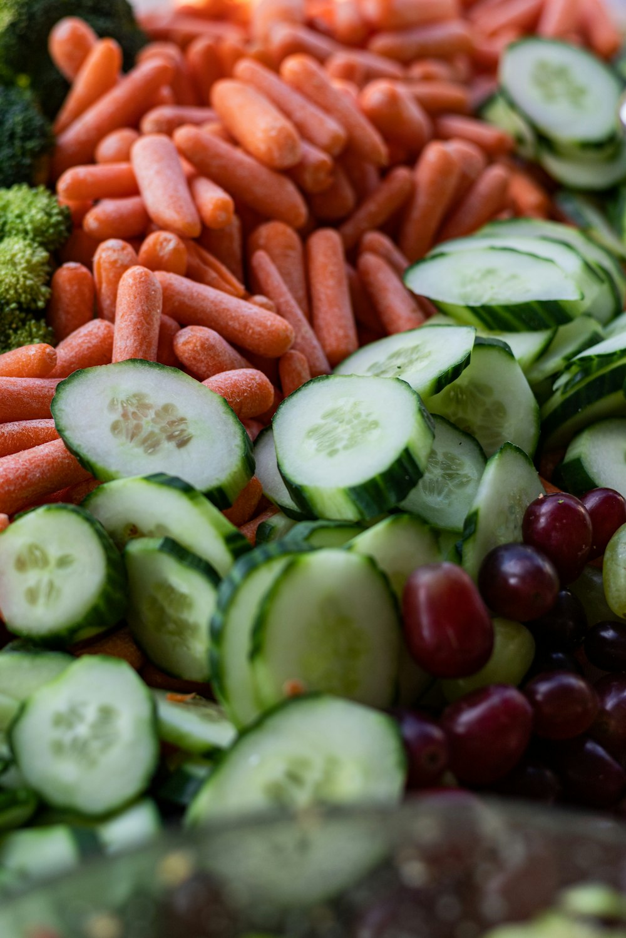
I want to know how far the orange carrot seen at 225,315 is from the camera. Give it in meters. About 0.36 meters
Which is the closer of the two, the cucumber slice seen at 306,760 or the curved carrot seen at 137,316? The cucumber slice
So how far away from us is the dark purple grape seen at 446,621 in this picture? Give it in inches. About 10 inches
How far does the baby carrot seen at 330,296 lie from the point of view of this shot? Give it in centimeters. About 40 centimeters
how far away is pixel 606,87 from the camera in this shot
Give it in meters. About 0.50 meters
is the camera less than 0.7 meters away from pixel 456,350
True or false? True
